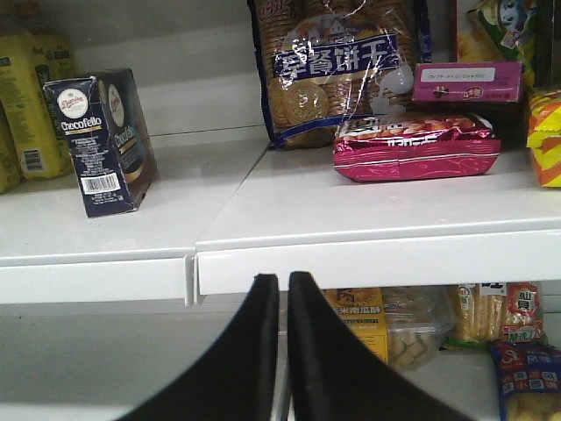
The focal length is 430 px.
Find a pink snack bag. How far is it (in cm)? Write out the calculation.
Location: (412, 145)
Edge pixels: (334, 149), (500, 142)
Apparent size = sqrt((500 - 334)**2 + (149 - 142)**2) = 166 px
Physical size ~ 12.1 cm
Depth = focal length * physical size / apparent size = 430 * 12.1 / 166 = 31.3 cm
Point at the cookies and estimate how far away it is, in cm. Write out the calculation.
Location: (102, 139)
Edge pixels: (86, 75), (122, 213)
Apparent size = sqrt((122 - 86)**2 + (213 - 75)**2) = 143 px
Physical size ~ 12.1 cm
Depth = focal length * physical size / apparent size = 430 * 12.1 / 143 = 36.4 cm
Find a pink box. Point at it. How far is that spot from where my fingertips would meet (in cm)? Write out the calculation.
Where the fingertips would meet: pixel (282, 305), depth ~ 12.0 cm
Pink box: pixel (465, 82), depth ~ 38.0 cm
Ahead = object depth - fingertip depth = 38.0 - 12.0 = 26.0 cm
Right of the fingertips ~ 15.9 cm
Down from the fingertips ~ -13.0 cm
Total distance = sqrt(ahead**2 + right**2 + down**2) = sqrt(26.0**2 + 15.9**2 + (-13.0)**2) = 33.1 cm
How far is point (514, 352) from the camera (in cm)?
53.3
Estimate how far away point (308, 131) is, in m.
0.505
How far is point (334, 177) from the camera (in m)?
0.396
